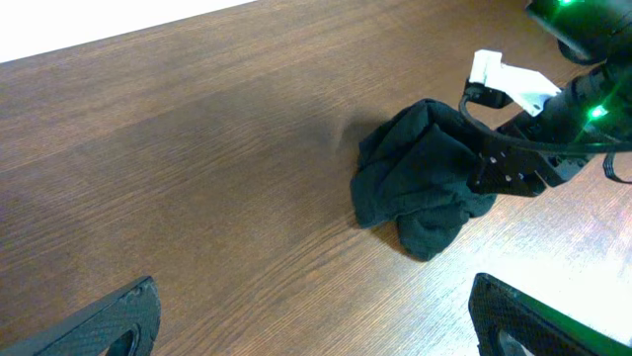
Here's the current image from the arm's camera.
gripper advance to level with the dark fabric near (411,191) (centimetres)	26.1
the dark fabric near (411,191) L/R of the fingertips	right
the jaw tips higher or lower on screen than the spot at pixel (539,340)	higher
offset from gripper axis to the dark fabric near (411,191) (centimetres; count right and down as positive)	[11.1, 10.7]
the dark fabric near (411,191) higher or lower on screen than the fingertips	higher
